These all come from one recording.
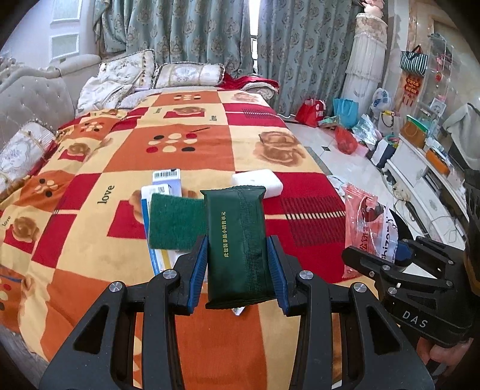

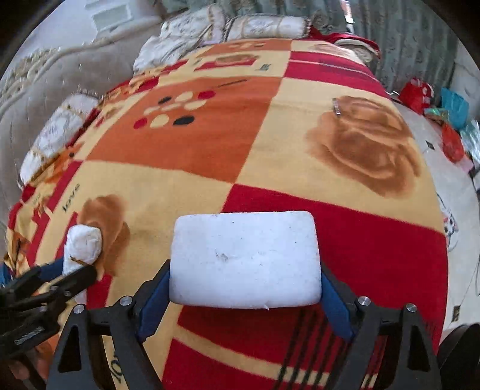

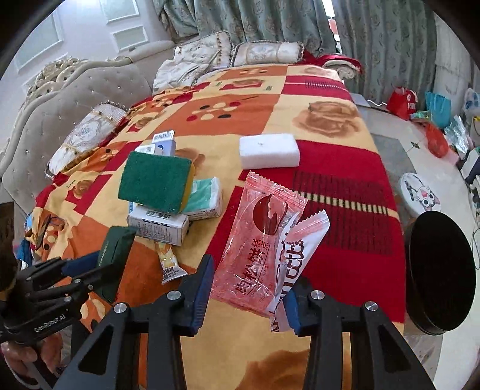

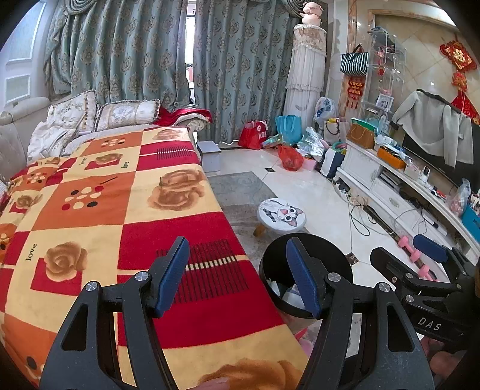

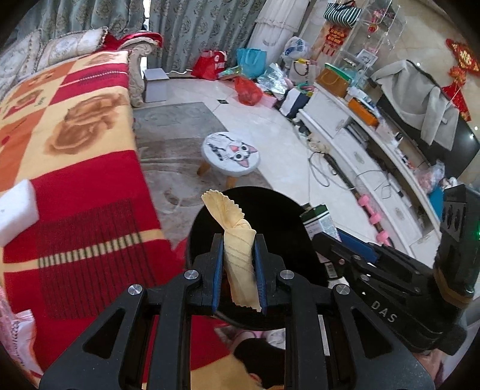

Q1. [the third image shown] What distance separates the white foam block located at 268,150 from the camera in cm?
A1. 25.2 cm

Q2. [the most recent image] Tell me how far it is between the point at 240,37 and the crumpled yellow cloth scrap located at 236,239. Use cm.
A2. 240.9 cm

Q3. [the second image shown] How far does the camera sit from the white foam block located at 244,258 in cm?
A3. 9.9 cm

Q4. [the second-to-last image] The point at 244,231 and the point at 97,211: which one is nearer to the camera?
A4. the point at 97,211

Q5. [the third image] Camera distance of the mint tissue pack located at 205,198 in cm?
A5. 22.7 cm

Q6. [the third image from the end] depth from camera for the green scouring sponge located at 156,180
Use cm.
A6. 20.6 cm

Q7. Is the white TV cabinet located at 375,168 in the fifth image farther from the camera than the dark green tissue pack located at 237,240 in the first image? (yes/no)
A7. yes

